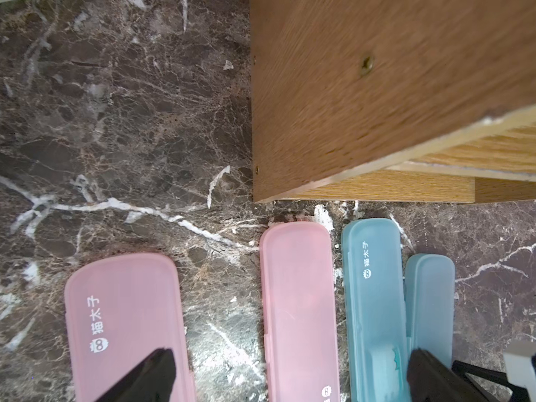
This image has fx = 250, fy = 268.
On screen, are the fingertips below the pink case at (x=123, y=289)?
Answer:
yes
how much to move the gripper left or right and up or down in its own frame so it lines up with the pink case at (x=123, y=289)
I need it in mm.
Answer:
125 mm left / 39 mm down
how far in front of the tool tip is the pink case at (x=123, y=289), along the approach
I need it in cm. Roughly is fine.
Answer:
roughly 8 cm
